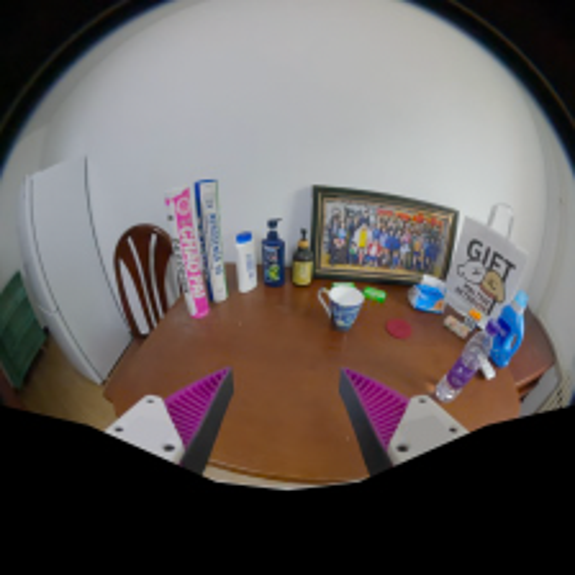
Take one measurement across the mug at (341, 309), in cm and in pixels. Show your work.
Actual size: about 11.4 cm
Opposite edges: (341, 288), (341, 329)
Apparent size = 329 - 288 = 41 px
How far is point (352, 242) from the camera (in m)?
0.80
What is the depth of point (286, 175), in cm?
75.5
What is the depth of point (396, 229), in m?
0.76
